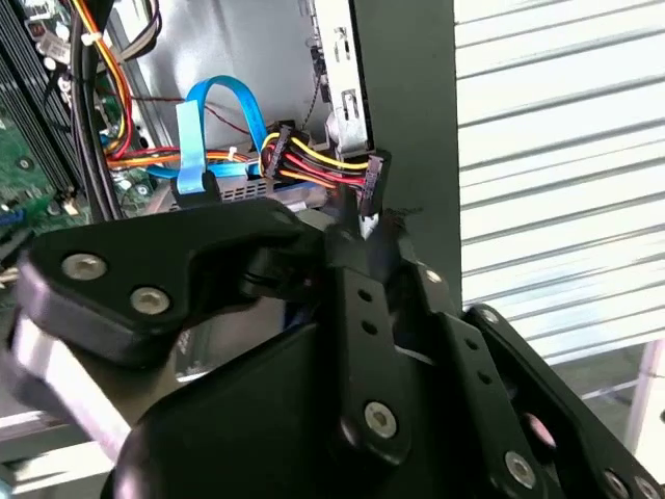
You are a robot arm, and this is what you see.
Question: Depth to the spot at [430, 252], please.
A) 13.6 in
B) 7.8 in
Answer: B) 7.8 in

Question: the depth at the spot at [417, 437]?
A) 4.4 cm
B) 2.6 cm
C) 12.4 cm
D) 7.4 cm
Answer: D) 7.4 cm

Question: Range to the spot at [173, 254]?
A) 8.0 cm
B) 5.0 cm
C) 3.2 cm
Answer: A) 8.0 cm

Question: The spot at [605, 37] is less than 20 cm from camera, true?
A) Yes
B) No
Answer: B) No

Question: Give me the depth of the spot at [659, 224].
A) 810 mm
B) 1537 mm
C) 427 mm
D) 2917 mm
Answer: C) 427 mm

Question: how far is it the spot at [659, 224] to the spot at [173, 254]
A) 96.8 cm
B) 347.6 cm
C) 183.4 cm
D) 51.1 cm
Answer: D) 51.1 cm

